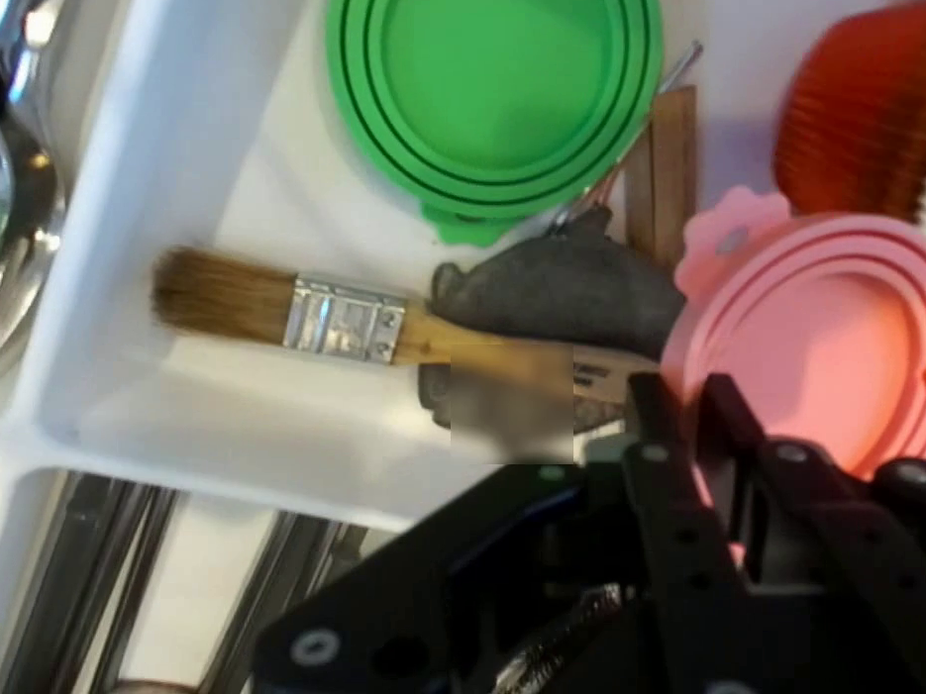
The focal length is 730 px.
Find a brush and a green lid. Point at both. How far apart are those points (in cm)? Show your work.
Brush: at (342, 319), depth: about 20.9 cm
Green lid: at (502, 71), depth: about 19.0 cm
Offset across the image: about 8.0 cm
Depth offset = 20.9 - 19.0 = 1.9 cm
Distance = sqrt(offset across the image^2 + depth offset^2) = sqrt(8.0^2 + 1.9^2) = 8.2 cm
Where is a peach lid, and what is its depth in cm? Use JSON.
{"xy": [828, 347], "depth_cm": 17.5}
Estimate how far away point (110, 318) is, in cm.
19.1
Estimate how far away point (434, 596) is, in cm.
9.1
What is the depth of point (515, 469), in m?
0.12
